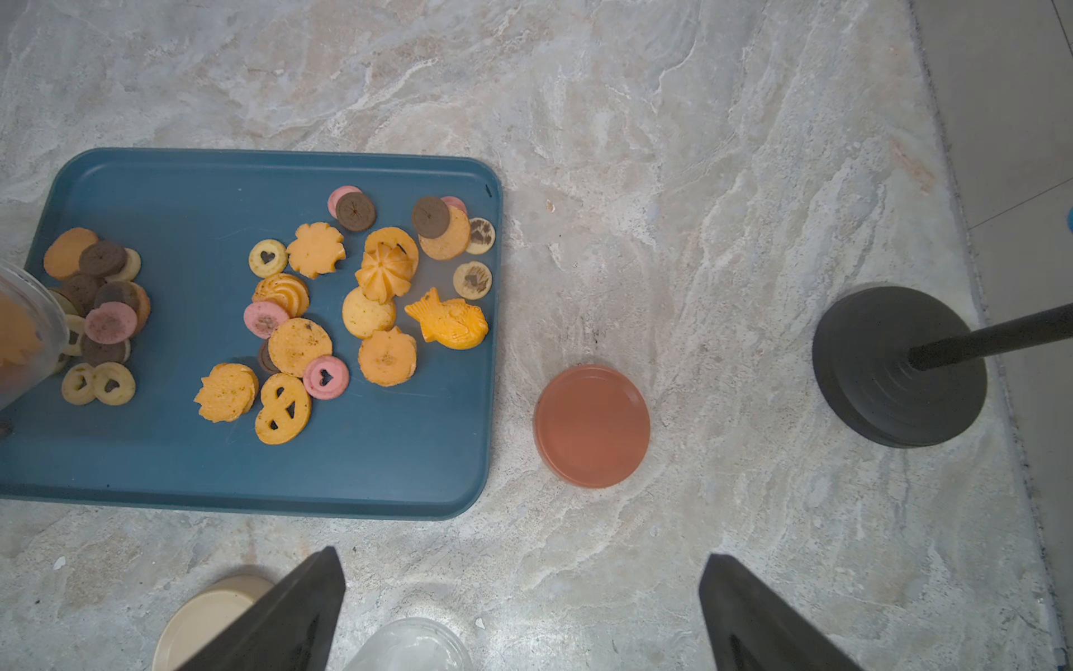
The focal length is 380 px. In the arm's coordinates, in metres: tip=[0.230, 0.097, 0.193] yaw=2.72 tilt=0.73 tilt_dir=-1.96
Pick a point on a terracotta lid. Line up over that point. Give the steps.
Terracotta lid: at (590, 420)
Where the gripper would land: (530, 501)
Error right in the image ≈ 0.042 m
Error up in the image ≈ 0.052 m
Image right, in the arm's axes = (cos(yaw), sin(yaw)) = (cos(2.72), sin(2.72)) = (-0.912, 0.409)
Image up, in the arm's axes = (-sin(yaw), cos(yaw)) = (-0.409, -0.912)
Move = error right · image right + error up · image up = 0.042 · (-0.912, 0.409) + 0.052 · (-0.409, -0.912) = (-0.060, -0.030) m
Goal = tip + move = (0.230, 0.097) + (-0.060, -0.030) = (0.170, 0.067) m
Distance to move = √((-0.060)² + (-0.030)²) = 0.067 m
Already lined up (within 0.02 m)? 0.067 ≥ 0.02, so no
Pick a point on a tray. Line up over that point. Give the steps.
Tray: at (389, 453)
Where the gripper would land: (530, 501)
Error right in the image ≈ -0.106 m
Error up in the image ≈ 0.031 m
Image right, in the arm's axes = (cos(yaw), sin(yaw)) = (cos(2.72), sin(2.72)) = (-0.912, 0.409)
Image up, in the arm's axes = (-sin(yaw), cos(yaw)) = (-0.409, -0.912)
Move = error right · image right + error up · image up = -0.106 · (-0.912, 0.409) + 0.031 · (-0.409, -0.912) = (0.084, -0.072) m
Goal = tip + move = (0.230, 0.097) + (0.084, -0.072) = (0.314, 0.025) m
Distance to move = √(0.084² + (-0.072)²) = 0.111 m
Already lined up (within 0.02 m)? 0.111 ≥ 0.02, so no
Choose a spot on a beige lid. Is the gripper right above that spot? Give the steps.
Beige lid: at (214, 609)
Where the gripper would land: (530, 501)
Error right in the image ≈ -0.219 m
Error up in the image ≈ -0.067 m
Image right, in the arm's axes = (cos(yaw), sin(yaw)) = (cos(2.72), sin(2.72)) = (-0.912, 0.409)
Image up, in the arm's axes = (-sin(yaw), cos(yaw)) = (-0.409, -0.912)
Move = error right · image right + error up · image up = -0.219 · (-0.912, 0.409) + (-0.067) · (-0.409, -0.912) = (0.227, -0.028) m
Goal = tip + move = (0.230, 0.097) + (0.227, -0.028) = (0.457, 0.069) m
Distance to move = √(0.227² + (-0.028)²) = 0.229 m
Lined up (within 0.02 m)? 0.229 ≥ 0.02, so no
